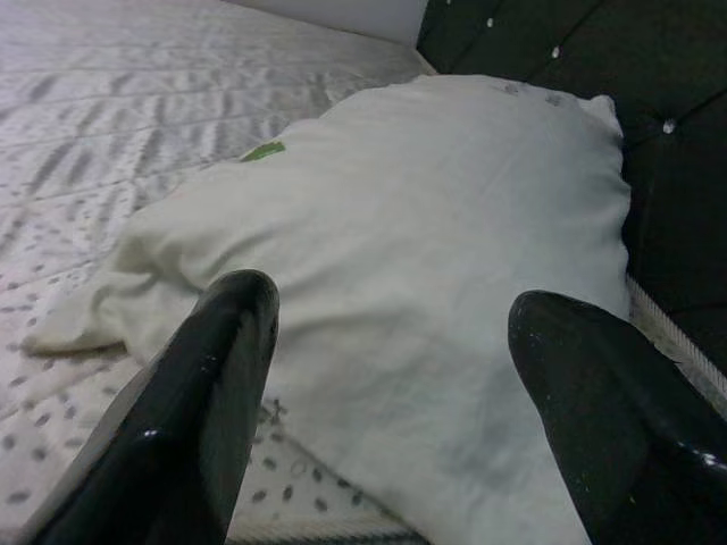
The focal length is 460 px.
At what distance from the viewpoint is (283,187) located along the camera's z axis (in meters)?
0.302

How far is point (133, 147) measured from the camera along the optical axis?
52.8 centimetres

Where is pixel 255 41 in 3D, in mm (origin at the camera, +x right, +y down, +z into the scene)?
(-246, -506, 1013)

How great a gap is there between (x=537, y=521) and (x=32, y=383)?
294 millimetres

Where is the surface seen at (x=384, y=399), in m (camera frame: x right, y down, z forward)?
(0.009, 0.067, 0.243)

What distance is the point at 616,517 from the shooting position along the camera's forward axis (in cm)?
6.8

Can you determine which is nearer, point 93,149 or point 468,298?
point 468,298

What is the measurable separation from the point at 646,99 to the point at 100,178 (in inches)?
25.72

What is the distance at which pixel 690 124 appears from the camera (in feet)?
1.746

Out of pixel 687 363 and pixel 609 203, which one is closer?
pixel 609 203

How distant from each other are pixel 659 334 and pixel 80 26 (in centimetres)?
98.9

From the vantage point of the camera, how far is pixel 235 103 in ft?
2.319

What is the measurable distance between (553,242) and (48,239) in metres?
0.389

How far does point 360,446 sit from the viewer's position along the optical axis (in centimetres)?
25.2

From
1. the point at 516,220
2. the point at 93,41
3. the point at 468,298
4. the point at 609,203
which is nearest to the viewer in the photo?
the point at 468,298

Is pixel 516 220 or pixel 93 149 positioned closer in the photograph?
pixel 516 220

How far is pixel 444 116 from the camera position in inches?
14.98

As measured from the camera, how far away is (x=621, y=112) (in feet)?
2.056

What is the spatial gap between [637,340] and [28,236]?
17.37 inches

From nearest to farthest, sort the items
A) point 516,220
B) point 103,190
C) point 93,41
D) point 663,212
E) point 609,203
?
point 516,220
point 609,203
point 103,190
point 663,212
point 93,41

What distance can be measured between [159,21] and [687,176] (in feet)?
3.226

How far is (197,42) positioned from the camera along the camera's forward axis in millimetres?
894

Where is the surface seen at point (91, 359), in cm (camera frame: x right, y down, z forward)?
(-18.1, 5.8, 30.4)
